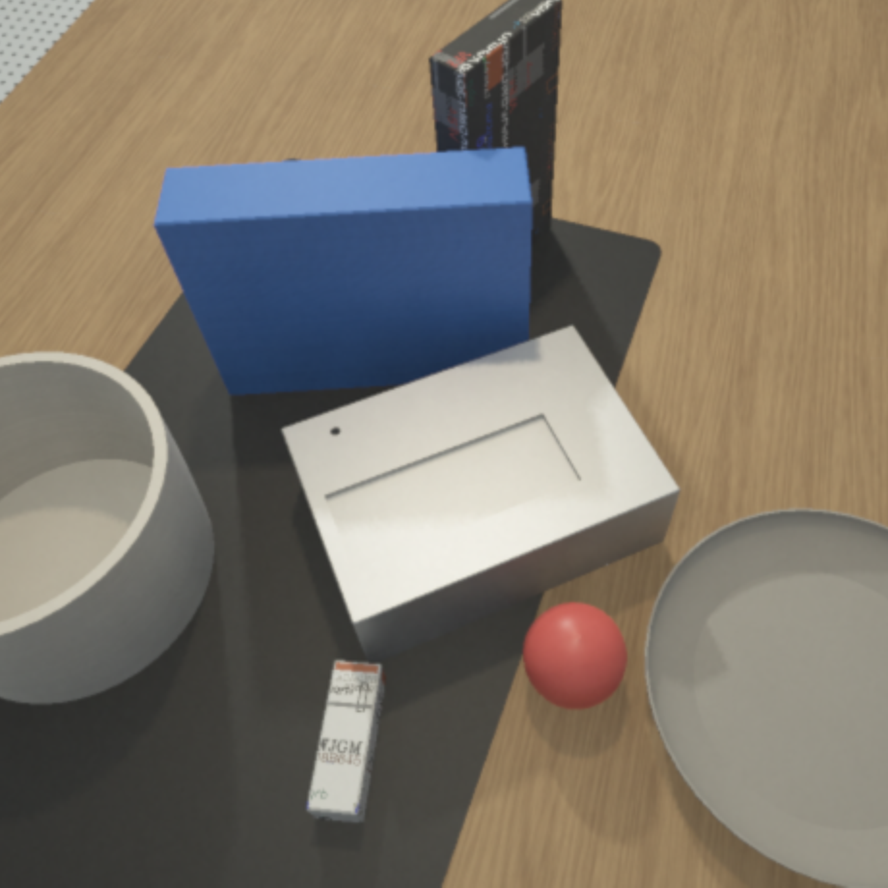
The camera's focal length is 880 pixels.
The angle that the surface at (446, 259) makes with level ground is 90 deg.
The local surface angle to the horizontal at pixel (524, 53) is 90 deg.
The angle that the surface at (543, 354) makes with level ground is 0 deg.
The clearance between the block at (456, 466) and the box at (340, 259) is 1.2 centimeters.
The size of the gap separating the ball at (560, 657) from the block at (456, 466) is 1.6 centimeters.
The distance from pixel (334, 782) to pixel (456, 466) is 12.8 centimeters.
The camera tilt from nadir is 33 deg.
